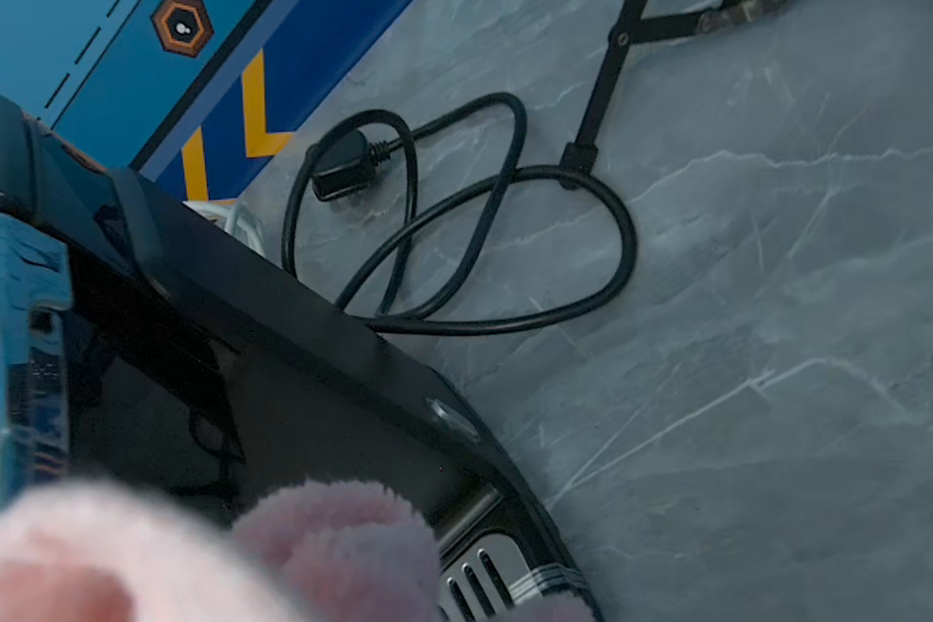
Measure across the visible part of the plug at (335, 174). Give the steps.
Real size ≈ 4.7 cm
Edge pixels: (313, 190), (372, 149)
Apparent size = sqrt((372 - 313)^2 + (190 - 149)^2) = 72 px
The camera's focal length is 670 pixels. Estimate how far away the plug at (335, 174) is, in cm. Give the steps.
Depth = focal length * real size / apparent size = 670 * 4.7 / 72 = 43.7 cm
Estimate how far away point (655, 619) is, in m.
0.248
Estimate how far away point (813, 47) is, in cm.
28.7
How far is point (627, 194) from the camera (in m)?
0.324
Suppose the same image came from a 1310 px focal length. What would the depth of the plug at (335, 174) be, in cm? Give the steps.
Depth = focal length * real size / apparent size = 1310 * 4.7 / 72 = 85.5 cm
